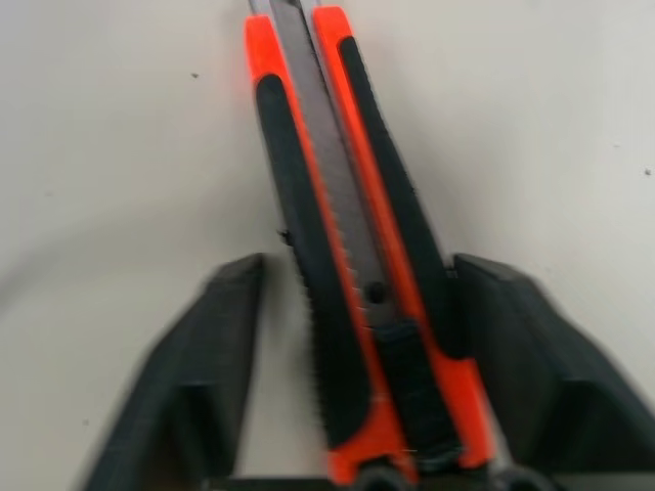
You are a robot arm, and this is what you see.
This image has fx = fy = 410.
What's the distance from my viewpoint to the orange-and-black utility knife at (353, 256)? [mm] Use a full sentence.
From the lens, the orange-and-black utility knife at (353, 256) is about 95 mm away.

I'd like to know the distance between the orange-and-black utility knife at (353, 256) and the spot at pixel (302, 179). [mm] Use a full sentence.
Taking depth into account, the orange-and-black utility knife at (353, 256) and the spot at pixel (302, 179) are 22 mm apart.

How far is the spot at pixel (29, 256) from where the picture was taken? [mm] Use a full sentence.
The distance from the camera to the spot at pixel (29, 256) is 101 mm.

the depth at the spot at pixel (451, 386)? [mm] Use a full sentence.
The range from the camera to the spot at pixel (451, 386) is 86 mm.

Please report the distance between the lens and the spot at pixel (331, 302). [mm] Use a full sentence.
The camera is separated from the spot at pixel (331, 302) by 89 mm.

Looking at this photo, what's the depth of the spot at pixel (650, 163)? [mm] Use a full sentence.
Looking through the camera, the spot at pixel (650, 163) is about 122 mm away.

